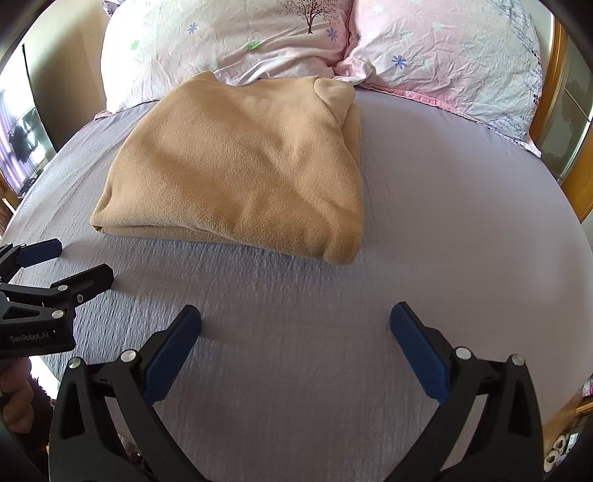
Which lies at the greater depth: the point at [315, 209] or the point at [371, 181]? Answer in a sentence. My answer is the point at [371, 181].
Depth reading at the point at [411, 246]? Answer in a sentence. I'd estimate 130 mm.
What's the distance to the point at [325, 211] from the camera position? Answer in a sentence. I'd say 109 mm.
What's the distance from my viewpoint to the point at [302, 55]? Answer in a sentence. The camera is 267 mm from the point at [302, 55].
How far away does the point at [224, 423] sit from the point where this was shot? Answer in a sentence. I'd estimate 76 mm.
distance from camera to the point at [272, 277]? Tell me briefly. Approximately 120 mm.
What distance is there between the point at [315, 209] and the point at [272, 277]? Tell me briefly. ~42 mm
